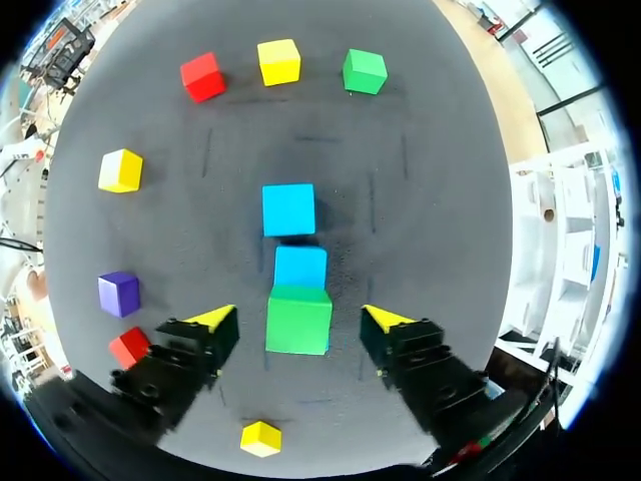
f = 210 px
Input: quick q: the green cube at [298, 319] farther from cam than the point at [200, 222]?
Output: no
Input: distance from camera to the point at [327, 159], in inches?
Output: 6.0
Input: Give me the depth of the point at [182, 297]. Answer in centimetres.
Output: 14.5
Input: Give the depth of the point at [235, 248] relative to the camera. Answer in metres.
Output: 0.148
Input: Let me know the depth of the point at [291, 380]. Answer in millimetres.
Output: 150
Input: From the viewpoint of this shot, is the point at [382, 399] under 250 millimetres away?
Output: yes
